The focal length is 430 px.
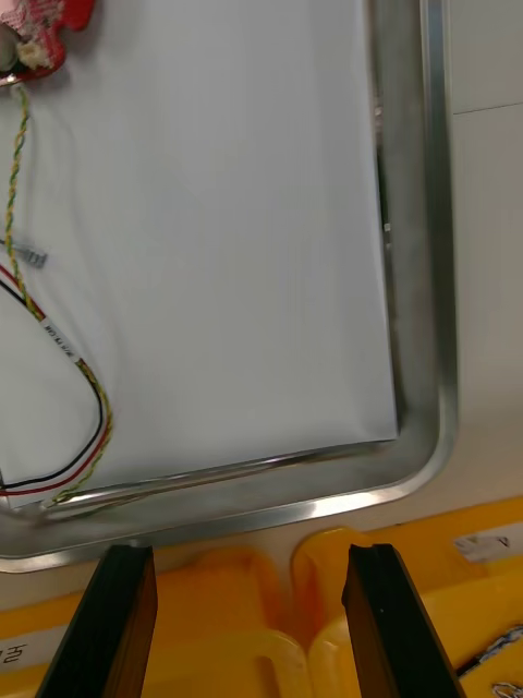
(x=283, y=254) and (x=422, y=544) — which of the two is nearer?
(x=283, y=254)

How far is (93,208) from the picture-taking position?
19.6 cm

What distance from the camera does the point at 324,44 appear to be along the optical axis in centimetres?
18.9

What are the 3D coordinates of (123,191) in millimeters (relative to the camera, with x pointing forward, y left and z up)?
(196, 59, 72)

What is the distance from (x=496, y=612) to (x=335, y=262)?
0.859 ft

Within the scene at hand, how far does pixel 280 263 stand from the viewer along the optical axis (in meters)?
0.212

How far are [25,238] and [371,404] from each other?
0.192 meters

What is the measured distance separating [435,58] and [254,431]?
186mm

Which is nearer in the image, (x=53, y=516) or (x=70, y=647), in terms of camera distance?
(x=70, y=647)

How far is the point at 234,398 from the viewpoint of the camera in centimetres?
22.7

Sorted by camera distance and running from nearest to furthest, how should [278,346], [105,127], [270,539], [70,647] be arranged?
[70,647] < [105,127] < [278,346] < [270,539]

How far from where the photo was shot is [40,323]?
207 millimetres

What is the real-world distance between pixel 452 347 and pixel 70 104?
203 mm

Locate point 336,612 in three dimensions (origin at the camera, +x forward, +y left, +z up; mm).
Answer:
(200, -39, -124)

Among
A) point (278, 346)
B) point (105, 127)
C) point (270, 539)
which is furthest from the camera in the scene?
point (270, 539)

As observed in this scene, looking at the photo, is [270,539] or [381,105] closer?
[381,105]

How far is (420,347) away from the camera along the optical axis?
214mm

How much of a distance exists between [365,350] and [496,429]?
0.328ft

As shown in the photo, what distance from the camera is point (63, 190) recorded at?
0.193 m

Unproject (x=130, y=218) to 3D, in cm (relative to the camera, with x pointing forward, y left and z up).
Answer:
(19.9, 5.7, 6.0)

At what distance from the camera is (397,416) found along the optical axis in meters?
0.238

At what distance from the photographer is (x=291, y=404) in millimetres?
231

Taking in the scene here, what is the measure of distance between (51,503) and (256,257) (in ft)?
0.553
